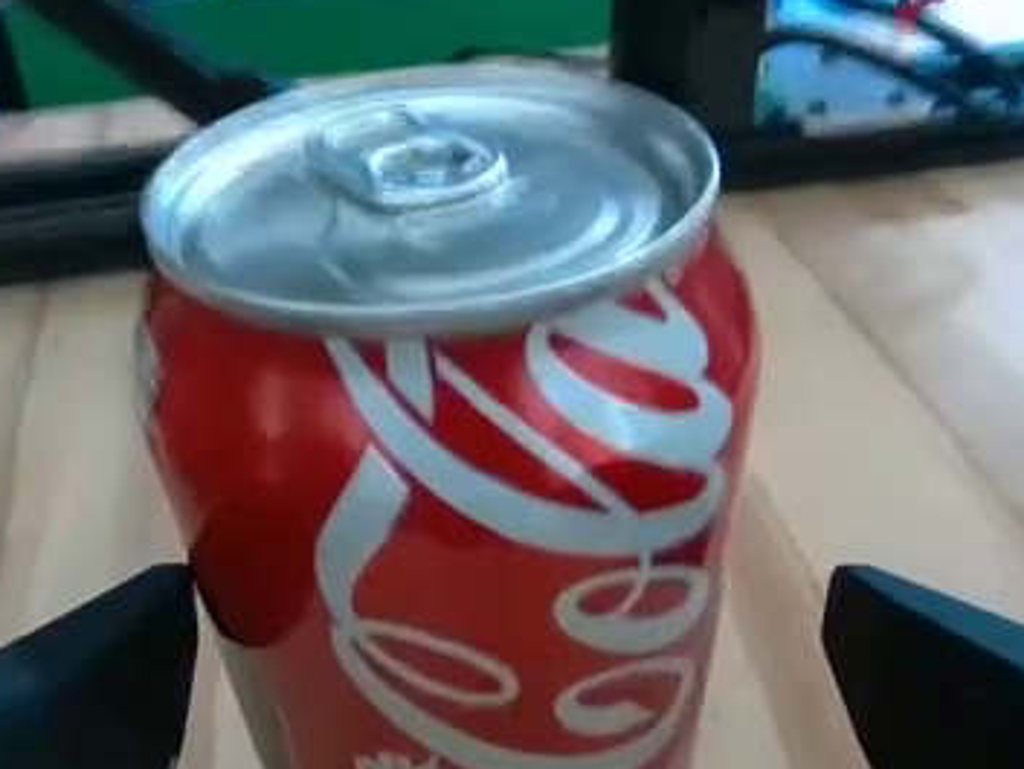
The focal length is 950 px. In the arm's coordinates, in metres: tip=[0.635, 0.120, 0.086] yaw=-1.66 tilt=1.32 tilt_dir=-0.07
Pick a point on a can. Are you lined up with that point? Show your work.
Can: pixel (448, 491)
Spot straight below the gripper: (538, 609)
Offset right in the image ≈ -0.007 m
Offset up in the image ≈ -0.019 m (as if seen from straight overhead; perspective puts the point's pixel above the landing spot)
Image right, in the arm's axes = (cos(yaw), sin(yaw)) = (cos(-1.66), sin(-1.66)) = (-0.089, -0.996)
Image up, in the arm's axes = (-sin(yaw), cos(yaw)) = (0.996, -0.089)
Move = offset right × image right + offset up × image up = -0.007 × (-0.089, -0.996) + (-0.019) × (0.996, -0.089) = (-0.018, 0.009) m
Goal = tip + move = (0.635, 0.120) + (-0.018, 0.009) = (0.617, 0.129) m
Length of the move = √((-0.018)² + 0.009²) = 0.02012 m
Lined up (within 0.02 m)? 0.02012 ≥ 0.02, so no
